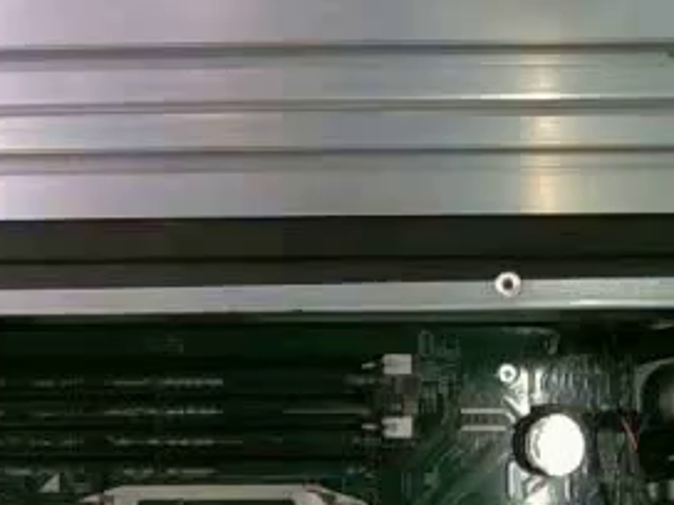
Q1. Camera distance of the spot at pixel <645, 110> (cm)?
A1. about 38.7 cm

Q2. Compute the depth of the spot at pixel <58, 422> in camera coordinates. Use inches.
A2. about 12.7 in

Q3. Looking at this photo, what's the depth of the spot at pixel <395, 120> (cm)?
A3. about 37.6 cm

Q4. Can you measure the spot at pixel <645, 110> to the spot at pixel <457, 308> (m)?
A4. about 0.224 m

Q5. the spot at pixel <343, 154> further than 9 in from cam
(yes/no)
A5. yes

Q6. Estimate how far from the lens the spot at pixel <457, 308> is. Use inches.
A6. about 7.6 in

